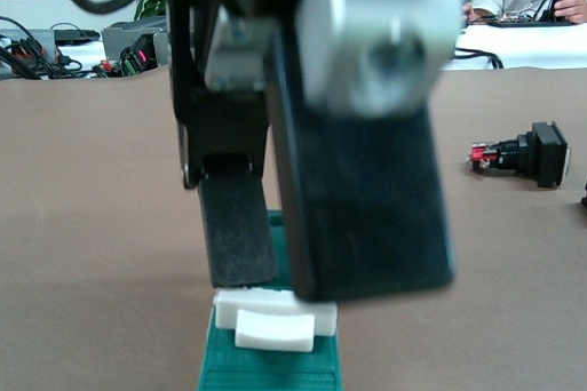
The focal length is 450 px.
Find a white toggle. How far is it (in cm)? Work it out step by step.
Location: (275, 320)
Edge pixels: (235, 328), (313, 334)
Size in the image = sqrt((313 - 235)^2 + (334 - 328)^2) = 78 px
Real size: about 2.3 cm
Distance = focal length * real size / size in the image = 450 * 2.3 / 78 = 13.3 cm
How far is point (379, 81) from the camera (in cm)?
7.7
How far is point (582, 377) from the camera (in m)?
0.170
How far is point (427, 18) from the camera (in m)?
0.071
